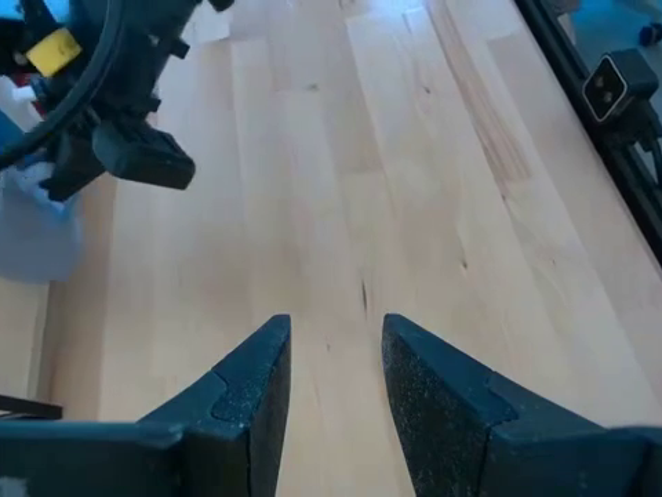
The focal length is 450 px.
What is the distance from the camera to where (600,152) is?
1.418 feet

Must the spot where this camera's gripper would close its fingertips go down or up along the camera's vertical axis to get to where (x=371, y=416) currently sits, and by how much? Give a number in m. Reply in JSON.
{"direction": "down", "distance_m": 0.108}

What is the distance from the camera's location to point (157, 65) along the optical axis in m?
0.273

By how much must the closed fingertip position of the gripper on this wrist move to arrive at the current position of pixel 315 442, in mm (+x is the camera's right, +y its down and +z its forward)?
(-13, 127, 227)

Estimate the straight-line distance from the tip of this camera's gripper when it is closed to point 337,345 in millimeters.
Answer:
265

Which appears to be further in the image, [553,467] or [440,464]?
[440,464]

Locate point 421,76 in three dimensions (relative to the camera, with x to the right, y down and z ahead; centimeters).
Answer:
(9.6, -18.4, 48.9)

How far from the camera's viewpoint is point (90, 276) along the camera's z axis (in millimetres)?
417

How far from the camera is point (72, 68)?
240mm

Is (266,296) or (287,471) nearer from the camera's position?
(287,471)

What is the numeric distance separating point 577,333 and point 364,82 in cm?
32.0

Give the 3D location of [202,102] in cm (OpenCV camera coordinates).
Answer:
(-14.9, -16.8, 50.4)

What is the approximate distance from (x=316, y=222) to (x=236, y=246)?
0.258 feet

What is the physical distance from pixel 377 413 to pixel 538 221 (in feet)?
0.708

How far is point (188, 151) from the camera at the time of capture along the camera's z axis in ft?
1.556

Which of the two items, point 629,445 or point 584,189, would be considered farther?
point 584,189

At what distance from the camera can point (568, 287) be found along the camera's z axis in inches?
14.76

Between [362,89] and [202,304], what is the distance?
0.934 ft

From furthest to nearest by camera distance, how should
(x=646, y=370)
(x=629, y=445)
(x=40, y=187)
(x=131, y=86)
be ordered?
(x=646, y=370)
(x=40, y=187)
(x=131, y=86)
(x=629, y=445)

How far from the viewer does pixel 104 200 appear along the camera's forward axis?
0.456m

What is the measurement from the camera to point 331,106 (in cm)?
48.2

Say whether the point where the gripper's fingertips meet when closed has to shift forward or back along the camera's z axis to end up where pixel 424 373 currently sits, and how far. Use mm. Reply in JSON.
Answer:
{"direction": "back", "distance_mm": 30}

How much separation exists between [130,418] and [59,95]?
25.3 cm

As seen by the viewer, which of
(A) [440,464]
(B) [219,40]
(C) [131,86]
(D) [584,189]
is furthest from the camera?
(B) [219,40]

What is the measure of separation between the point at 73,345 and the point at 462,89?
457mm

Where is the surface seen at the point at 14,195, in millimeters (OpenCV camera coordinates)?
(-216, -36, 286)

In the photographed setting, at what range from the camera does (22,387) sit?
0.327 m
